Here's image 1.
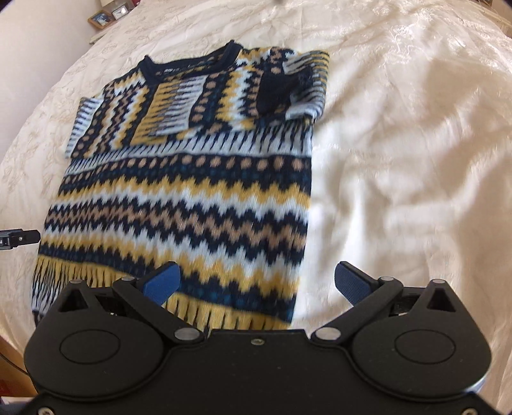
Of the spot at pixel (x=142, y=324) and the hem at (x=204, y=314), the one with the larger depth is the hem at (x=204, y=314).
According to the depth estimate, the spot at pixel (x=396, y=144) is 20.1 centimetres from the camera.
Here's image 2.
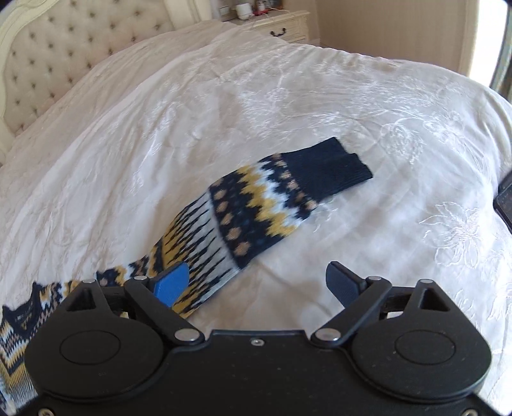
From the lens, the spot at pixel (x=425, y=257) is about 13.4 centimetres away.
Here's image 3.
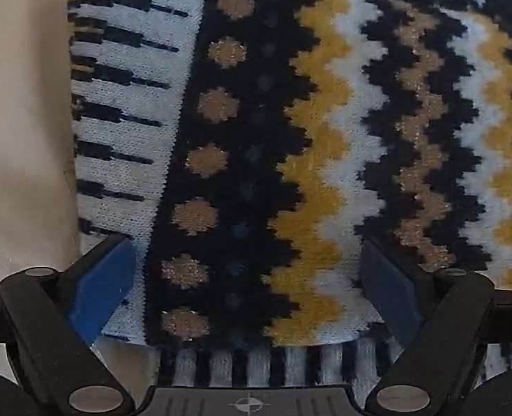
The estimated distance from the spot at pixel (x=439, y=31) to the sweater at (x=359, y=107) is 4.9 centimetres.
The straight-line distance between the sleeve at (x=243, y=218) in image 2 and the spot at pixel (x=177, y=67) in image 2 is 72.4 centimetres.
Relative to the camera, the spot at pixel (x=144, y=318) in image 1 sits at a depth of 6.1 centimetres.
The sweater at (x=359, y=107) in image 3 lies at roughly 16.3 centimetres from the camera.
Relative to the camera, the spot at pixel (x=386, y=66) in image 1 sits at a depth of 23.6 centimetres.
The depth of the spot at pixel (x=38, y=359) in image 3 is 7.2 centimetres.
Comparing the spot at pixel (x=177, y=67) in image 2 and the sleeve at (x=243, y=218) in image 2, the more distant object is the spot at pixel (x=177, y=67) in image 2.
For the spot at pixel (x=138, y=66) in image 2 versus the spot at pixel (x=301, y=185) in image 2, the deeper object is the spot at pixel (x=138, y=66) in image 2.
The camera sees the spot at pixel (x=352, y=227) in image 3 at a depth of 15.5 centimetres.
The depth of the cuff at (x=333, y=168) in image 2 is 20.2 centimetres.
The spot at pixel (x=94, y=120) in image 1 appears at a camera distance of 32.1 centimetres.
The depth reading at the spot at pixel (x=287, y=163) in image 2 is 21.6 centimetres.
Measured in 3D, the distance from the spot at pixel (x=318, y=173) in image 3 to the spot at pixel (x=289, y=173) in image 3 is 0.9 centimetres.
